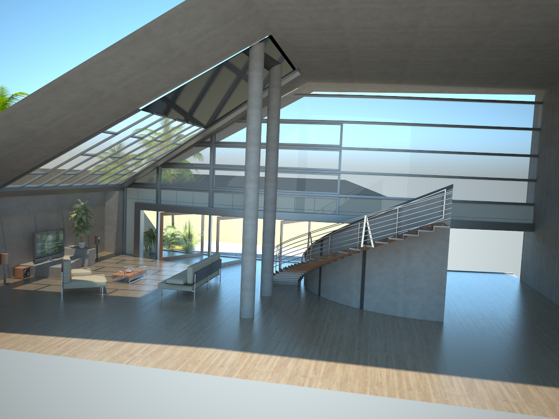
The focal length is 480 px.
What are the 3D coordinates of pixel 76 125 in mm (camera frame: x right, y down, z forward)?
(-4917, -2039, 11706)

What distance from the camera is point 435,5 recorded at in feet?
30.9

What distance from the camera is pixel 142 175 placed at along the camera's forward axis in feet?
64.7

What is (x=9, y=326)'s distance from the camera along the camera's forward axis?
36.2 feet

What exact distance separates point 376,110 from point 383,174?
7.82 ft

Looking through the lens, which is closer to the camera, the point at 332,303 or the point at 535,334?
the point at 535,334

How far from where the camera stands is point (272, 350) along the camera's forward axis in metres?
10.2

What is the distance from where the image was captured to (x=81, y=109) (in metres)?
11.0

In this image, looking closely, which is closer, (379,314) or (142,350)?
(142,350)

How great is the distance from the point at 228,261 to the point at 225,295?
186 inches

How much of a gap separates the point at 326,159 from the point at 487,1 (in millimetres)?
9483

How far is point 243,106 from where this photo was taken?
16.7 meters

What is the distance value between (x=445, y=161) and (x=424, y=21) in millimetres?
8409

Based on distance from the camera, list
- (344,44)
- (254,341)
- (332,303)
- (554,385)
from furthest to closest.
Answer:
1. (332,303)
2. (344,44)
3. (254,341)
4. (554,385)

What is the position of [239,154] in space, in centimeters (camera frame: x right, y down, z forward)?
(-153, -212, 1871)

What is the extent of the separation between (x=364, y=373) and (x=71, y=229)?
13760mm

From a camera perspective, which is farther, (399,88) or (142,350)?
(399,88)

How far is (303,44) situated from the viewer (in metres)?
12.7

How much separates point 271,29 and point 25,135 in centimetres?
613

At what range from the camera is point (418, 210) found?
41.8 ft

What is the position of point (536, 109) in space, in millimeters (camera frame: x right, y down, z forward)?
(9386, -3661, 17691)

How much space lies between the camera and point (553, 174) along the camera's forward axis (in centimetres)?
1611

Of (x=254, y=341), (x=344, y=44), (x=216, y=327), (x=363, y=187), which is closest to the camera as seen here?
(x=254, y=341)
